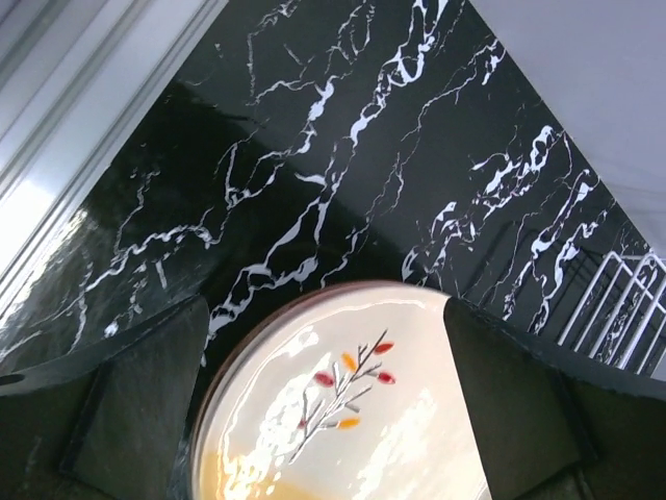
The depth of the top plate at 353,406 is 240mm.
The distance separating the spot at 209,100 and the top plate at 353,406 is roughly 205mm.
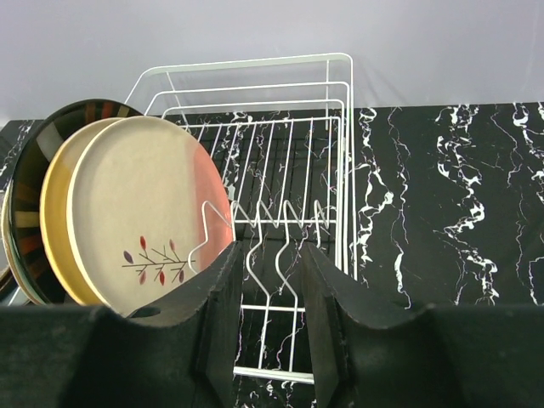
The depth of the spot at 329,43 is 467mm.
The distance separating the pink leaf plate at 144,212 and the spot at 33,246 is roughly 90mm.
